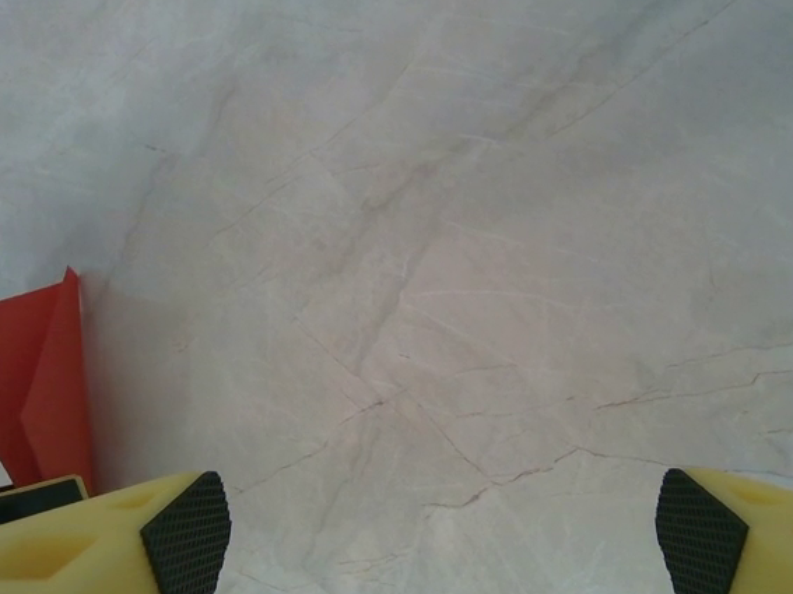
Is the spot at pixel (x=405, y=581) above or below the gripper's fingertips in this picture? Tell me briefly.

In the picture, the spot at pixel (x=405, y=581) is below the gripper's fingertips.

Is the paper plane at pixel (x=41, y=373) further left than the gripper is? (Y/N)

Y

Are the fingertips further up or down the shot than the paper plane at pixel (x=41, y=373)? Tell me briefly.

The fingertips are further down in the shot.

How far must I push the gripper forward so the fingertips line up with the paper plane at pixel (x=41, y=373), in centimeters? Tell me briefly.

Estimated 18.3 cm.

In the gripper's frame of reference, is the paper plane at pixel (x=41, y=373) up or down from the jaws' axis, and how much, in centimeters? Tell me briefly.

Shift 10.3 cm down.

